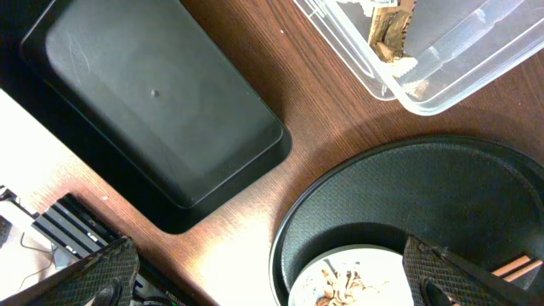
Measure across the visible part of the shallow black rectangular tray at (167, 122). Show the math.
True size ≈ 18.4 cm
Edges: (79, 156), (197, 24)
Size in pixels = √((197 - 79)² + (156 - 24)²) = 177 px
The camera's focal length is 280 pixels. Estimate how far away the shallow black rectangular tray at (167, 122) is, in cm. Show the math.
Depth = focal length × true size / size in pixels = 280 × 18.4 / 177 = 29.1 cm
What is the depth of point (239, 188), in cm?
32.1
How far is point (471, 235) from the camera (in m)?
0.341
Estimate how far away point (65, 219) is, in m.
0.344
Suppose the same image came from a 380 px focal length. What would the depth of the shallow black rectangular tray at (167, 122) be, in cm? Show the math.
Depth = focal length × true size / size in pixels = 380 × 18.4 / 177 = 39.5 cm
